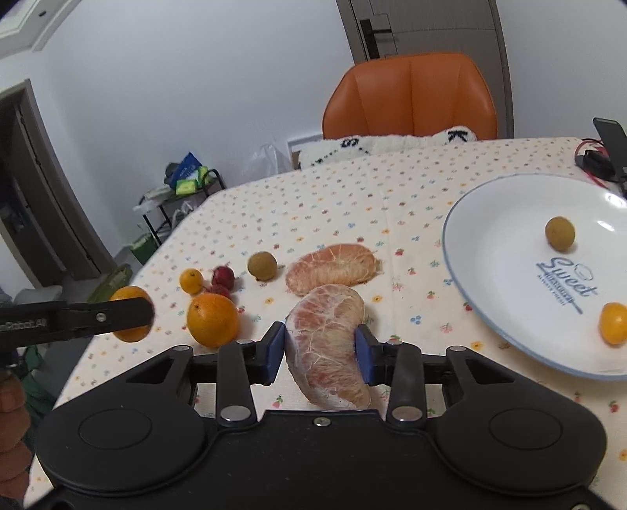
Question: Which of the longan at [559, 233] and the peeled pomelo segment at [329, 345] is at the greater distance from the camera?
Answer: the longan

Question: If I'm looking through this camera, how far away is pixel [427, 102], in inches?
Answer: approx. 25.4 in

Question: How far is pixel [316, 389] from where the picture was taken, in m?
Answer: approx. 0.112 m

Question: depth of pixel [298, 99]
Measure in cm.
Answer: approx. 147.9 cm

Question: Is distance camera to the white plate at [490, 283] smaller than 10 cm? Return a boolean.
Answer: false

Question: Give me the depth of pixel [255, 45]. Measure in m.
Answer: approx. 1.283 m

